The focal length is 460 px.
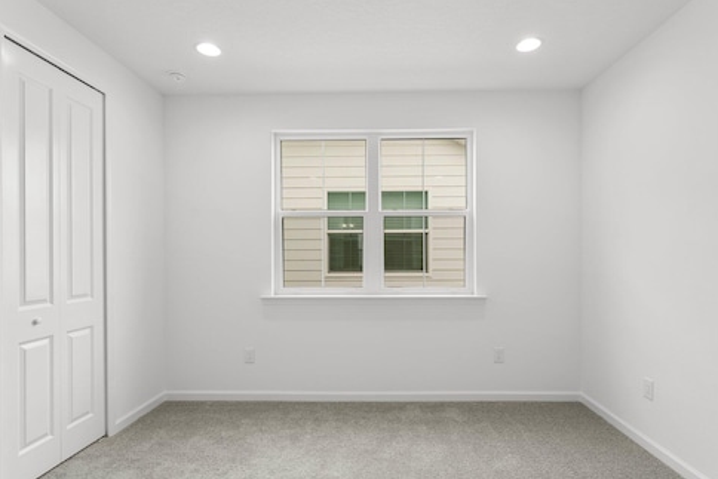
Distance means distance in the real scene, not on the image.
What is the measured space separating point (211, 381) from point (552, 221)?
10.4 ft

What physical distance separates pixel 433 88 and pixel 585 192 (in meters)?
1.49

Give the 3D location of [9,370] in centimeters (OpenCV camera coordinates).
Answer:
(-171, 64, 228)

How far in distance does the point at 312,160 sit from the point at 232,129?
71 centimetres

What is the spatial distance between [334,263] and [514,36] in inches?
87.2

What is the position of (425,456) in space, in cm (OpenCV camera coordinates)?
(40, 132, 272)

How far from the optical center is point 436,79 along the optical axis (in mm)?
3542

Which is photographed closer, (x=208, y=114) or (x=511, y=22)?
(x=511, y=22)

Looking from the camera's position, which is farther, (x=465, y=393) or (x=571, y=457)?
(x=465, y=393)

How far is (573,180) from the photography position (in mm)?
3738

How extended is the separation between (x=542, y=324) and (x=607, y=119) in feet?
5.46

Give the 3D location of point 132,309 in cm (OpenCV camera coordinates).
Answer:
(-167, 52, 344)

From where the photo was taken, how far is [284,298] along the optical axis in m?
3.84

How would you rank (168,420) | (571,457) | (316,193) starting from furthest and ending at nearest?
1. (316,193)
2. (168,420)
3. (571,457)

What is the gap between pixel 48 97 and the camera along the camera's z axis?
2638 millimetres

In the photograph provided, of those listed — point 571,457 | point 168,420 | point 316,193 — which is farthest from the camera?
point 316,193

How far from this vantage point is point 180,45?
3.02 meters

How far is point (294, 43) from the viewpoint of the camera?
2.96 m

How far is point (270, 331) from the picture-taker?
12.6 feet

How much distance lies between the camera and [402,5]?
2.48 metres

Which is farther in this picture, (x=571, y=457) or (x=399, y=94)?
(x=399, y=94)

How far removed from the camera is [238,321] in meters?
3.87

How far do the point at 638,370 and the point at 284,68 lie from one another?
3178 mm
